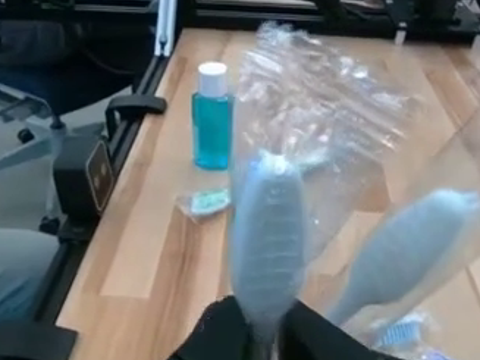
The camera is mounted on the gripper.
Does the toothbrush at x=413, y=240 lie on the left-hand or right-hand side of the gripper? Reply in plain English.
Right, no doubt.

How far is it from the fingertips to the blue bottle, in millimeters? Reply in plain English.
About 302 millimeters straight-line.

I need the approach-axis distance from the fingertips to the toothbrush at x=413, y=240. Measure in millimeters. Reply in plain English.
Around 6 millimeters to go.

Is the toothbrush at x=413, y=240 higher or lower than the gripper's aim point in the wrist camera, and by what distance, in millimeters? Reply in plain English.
Just 16 millimeters up.

